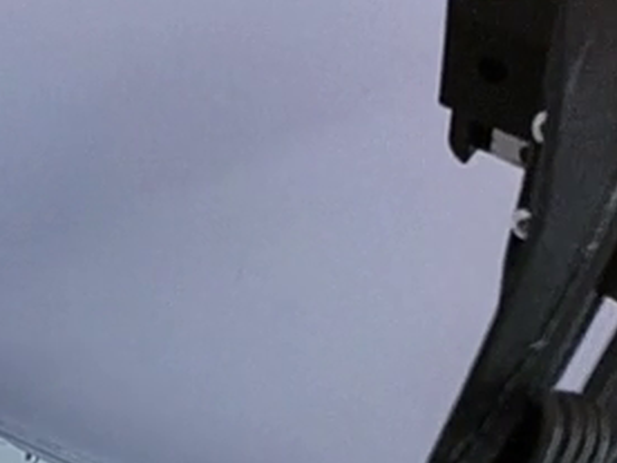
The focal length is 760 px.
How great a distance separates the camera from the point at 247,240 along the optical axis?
53.7cm

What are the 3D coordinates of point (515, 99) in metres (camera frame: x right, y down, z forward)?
(0.039, -0.025, 0.139)

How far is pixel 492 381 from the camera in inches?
3.37

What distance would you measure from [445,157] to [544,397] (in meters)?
0.418

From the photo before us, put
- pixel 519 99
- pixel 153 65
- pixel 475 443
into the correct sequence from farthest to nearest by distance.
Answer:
pixel 153 65 > pixel 519 99 > pixel 475 443

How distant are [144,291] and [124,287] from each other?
0.016 m

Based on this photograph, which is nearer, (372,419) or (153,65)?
(153,65)

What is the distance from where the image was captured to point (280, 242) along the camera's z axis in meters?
0.532

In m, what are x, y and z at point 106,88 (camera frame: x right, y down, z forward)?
(-0.139, -0.102, 0.515)

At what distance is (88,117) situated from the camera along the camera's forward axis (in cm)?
52.5

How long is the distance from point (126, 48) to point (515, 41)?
0.416m

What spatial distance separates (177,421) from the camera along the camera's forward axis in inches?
23.77

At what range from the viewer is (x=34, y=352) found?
60.9cm

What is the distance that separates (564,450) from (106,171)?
0.499 meters

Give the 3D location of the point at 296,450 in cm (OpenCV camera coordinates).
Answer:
(-0.8, 17.3, 59.0)

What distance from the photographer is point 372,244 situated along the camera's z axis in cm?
51.9

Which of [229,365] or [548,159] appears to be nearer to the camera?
[548,159]

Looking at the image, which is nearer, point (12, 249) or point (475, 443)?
point (475, 443)

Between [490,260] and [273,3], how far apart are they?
0.718 feet

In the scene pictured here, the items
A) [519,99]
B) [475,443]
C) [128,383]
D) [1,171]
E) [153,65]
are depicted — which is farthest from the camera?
[128,383]

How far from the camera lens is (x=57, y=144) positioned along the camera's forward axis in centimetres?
53.8

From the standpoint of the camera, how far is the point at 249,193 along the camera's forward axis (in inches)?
20.63
